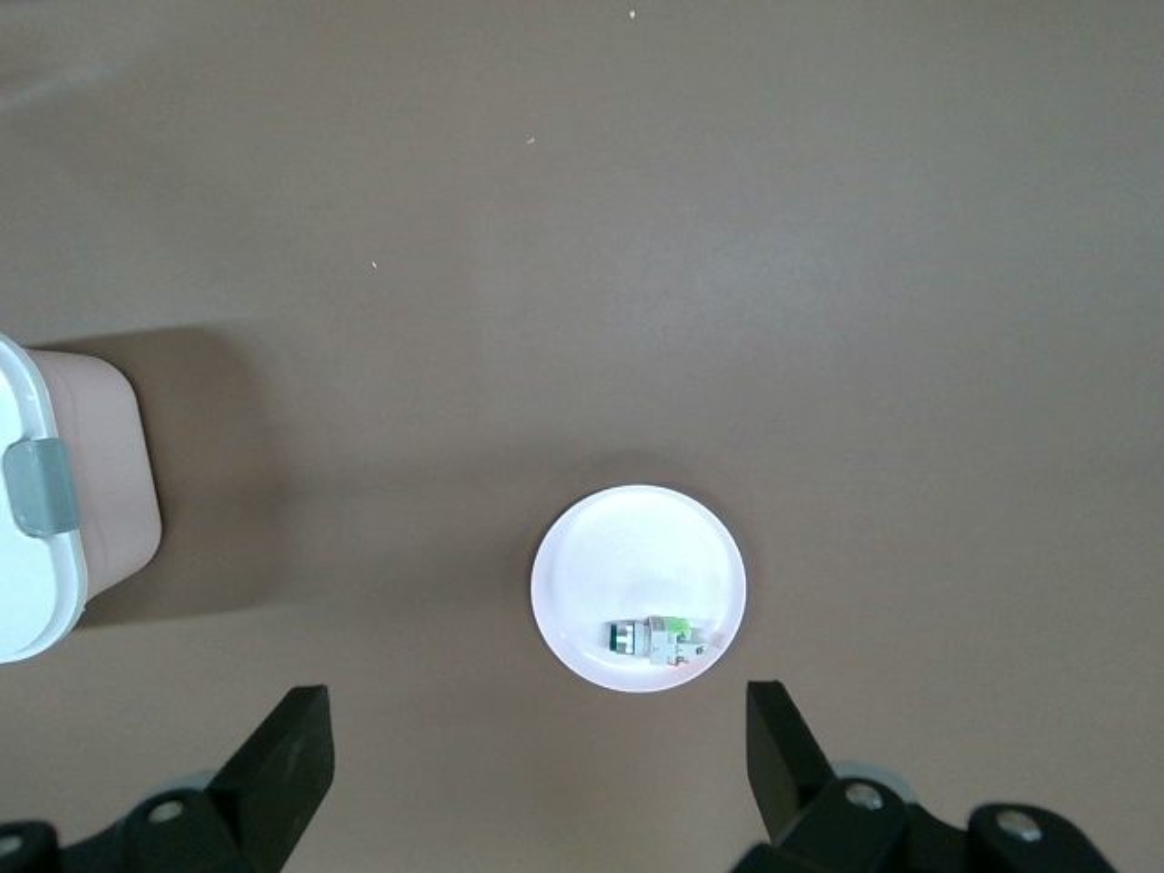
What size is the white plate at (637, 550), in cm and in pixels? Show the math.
Real span ≈ 18.3 cm
Edges: (531, 589), (744, 589)
Span in the image = 744 − 531 = 213 px
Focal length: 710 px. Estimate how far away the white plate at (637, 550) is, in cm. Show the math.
Depth = focal length × real span ÷ span in the image = 710 × 18.3 ÷ 213 = 61.0 cm
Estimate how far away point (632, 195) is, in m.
0.58
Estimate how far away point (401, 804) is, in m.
0.65
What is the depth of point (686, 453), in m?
0.60
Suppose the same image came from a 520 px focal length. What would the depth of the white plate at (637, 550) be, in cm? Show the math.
Depth = focal length × real span ÷ span in the image = 520 × 18.3 ÷ 213 = 44.7 cm
